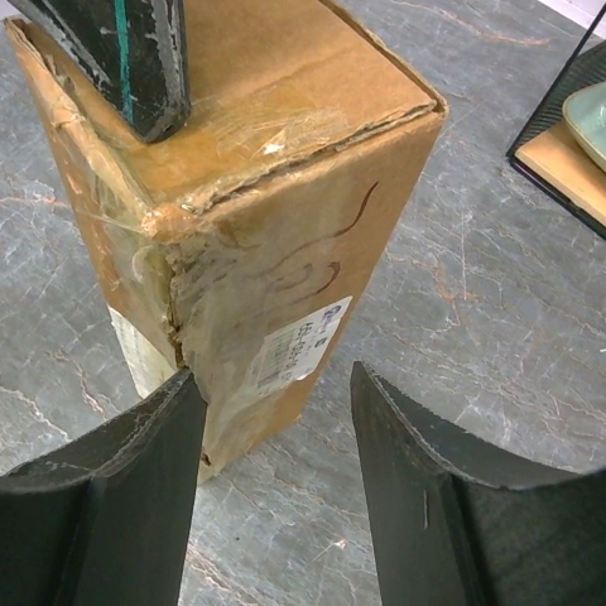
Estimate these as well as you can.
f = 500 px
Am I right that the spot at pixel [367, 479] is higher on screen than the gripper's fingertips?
No.
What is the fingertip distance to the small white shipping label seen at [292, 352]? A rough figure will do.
Distance is 3 cm.
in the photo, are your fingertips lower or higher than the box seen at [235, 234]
The fingertips are lower in the photo.
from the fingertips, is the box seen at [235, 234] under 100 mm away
Yes
